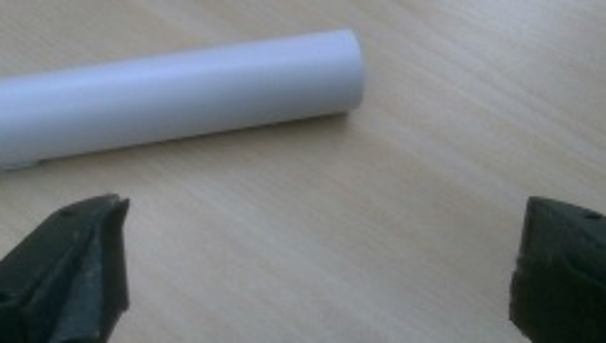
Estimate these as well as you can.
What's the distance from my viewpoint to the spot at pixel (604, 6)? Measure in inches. Approximately 8.7 in.
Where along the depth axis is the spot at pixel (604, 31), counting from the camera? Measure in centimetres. Estimated at 21.3 cm.
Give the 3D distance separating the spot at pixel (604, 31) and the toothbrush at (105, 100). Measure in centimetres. 18.4 cm or so.
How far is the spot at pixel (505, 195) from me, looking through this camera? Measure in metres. The camera is 0.170 m from the spot at pixel (505, 195).
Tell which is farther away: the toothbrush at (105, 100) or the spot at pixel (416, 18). That would be the spot at pixel (416, 18).
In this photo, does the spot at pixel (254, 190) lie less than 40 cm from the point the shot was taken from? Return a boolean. True
